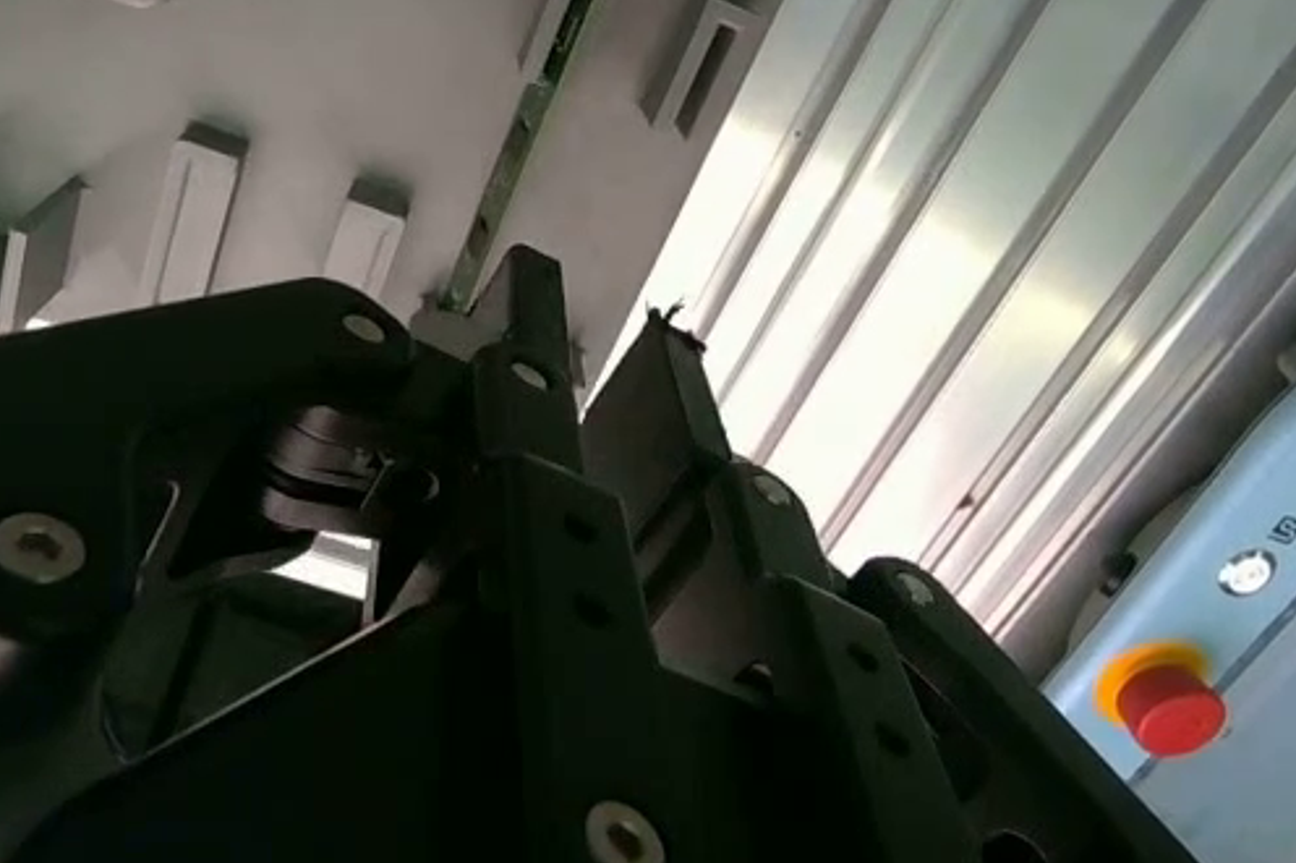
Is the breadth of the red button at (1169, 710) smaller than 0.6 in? no
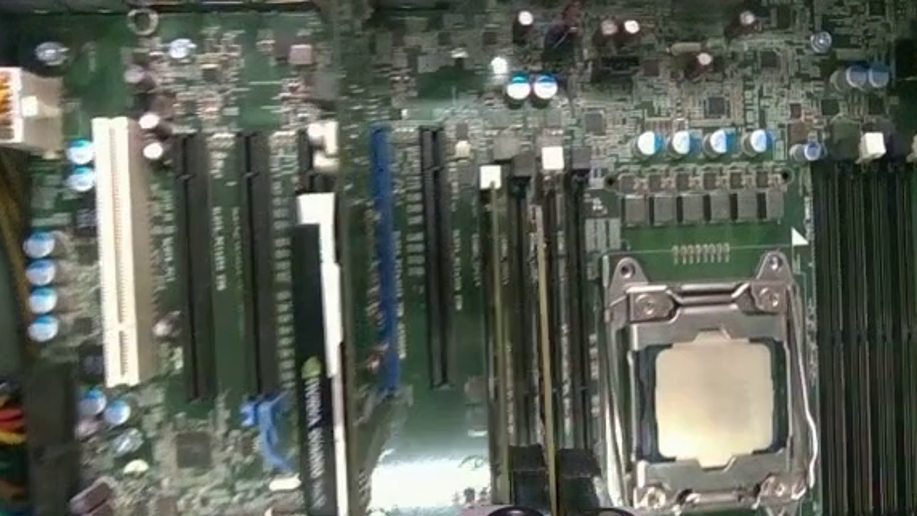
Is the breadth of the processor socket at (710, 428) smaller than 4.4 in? yes
